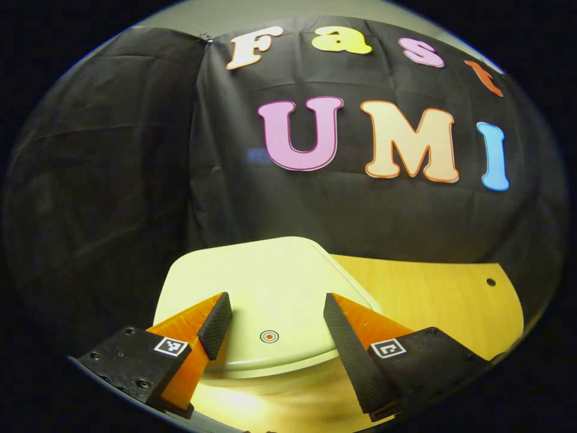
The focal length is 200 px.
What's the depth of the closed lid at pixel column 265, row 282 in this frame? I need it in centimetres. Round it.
19 centimetres
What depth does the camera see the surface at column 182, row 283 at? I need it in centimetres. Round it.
18 centimetres
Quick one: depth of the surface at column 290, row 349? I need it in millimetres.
109 millimetres
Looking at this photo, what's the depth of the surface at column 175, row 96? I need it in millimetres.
526 millimetres
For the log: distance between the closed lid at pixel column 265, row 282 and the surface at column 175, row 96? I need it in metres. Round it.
0.84 metres
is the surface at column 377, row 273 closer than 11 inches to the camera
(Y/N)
N
